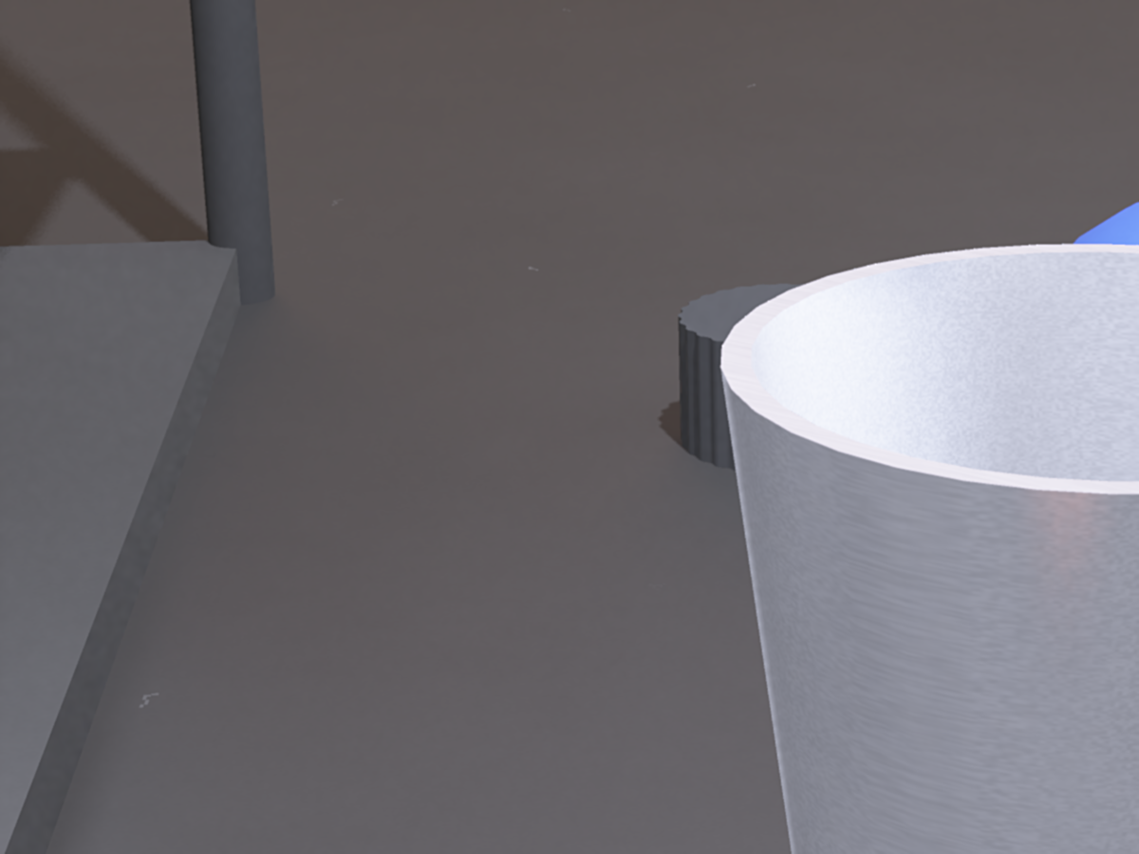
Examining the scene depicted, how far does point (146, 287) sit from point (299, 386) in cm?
4.6

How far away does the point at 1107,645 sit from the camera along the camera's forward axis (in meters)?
0.257

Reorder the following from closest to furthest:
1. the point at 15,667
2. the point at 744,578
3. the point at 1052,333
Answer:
the point at 1052,333
the point at 15,667
the point at 744,578

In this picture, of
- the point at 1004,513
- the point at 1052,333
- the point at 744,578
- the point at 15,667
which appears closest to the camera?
the point at 1004,513

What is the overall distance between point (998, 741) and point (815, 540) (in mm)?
25

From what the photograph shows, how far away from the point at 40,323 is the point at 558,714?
0.191 metres

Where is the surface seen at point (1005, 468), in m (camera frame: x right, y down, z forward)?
(0.049, 0.005, 0.324)

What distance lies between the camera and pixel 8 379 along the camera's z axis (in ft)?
1.777

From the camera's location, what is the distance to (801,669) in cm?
28.1

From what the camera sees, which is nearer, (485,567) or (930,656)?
(930,656)

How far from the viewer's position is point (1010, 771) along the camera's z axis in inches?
10.48

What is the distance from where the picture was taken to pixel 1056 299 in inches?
12.61

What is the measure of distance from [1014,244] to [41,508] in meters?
0.260

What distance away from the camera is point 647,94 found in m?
0.796

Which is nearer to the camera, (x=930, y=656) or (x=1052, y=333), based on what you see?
(x=930, y=656)

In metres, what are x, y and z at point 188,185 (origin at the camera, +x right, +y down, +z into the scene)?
(-0.095, -0.060, 0.720)

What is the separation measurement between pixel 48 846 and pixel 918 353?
148mm

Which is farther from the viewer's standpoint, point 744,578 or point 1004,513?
point 744,578

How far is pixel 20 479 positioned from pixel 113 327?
0.274 feet

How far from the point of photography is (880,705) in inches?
10.70

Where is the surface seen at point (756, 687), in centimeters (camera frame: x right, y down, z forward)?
(2.8, 3.9, 43.4)

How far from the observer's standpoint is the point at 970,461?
0.323 meters

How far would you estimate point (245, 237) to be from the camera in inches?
24.37
